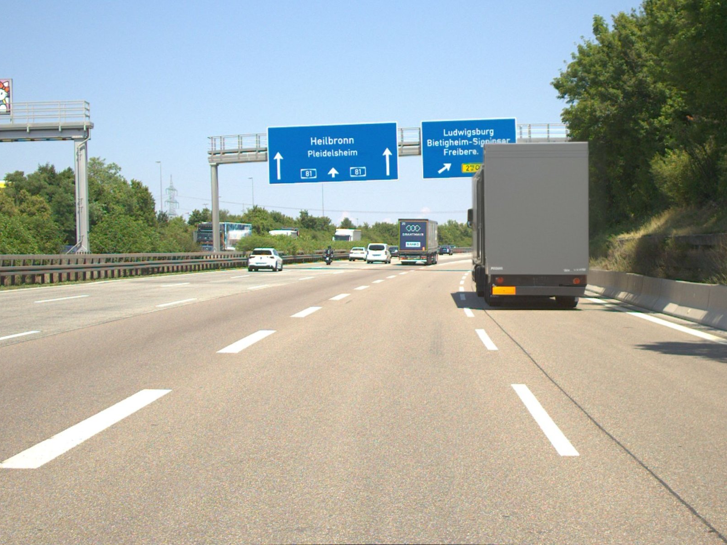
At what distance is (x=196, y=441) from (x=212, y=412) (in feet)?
7.21

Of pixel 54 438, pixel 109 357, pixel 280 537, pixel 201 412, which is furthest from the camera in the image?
pixel 109 357

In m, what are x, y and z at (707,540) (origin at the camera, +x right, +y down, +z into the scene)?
(1.87, 1.44, 8.44)

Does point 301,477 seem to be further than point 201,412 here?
No

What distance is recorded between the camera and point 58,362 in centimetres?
2010

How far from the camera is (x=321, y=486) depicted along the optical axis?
10.3 metres

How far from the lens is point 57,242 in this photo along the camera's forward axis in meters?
65.7

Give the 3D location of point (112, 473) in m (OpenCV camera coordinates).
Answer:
(-1.71, 1.36, 10.65)

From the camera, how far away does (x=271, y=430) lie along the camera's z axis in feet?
43.8

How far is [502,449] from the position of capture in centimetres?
1222

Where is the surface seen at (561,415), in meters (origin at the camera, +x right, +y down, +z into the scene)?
(1.86, 1.34, 14.60)

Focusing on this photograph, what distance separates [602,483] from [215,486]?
2.59 m

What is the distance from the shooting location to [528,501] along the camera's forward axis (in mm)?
9738

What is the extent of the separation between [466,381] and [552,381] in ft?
3.32

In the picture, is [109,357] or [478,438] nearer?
[478,438]

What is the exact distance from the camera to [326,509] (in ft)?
30.5

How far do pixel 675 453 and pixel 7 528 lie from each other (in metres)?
5.57

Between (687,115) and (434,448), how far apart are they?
160ft

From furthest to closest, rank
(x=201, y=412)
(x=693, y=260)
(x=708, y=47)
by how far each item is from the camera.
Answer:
(x=693, y=260) > (x=708, y=47) > (x=201, y=412)

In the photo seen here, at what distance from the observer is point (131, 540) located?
327 inches

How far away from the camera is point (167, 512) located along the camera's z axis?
909 cm

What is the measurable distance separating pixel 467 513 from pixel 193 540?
1.80m

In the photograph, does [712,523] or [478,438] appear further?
[478,438]
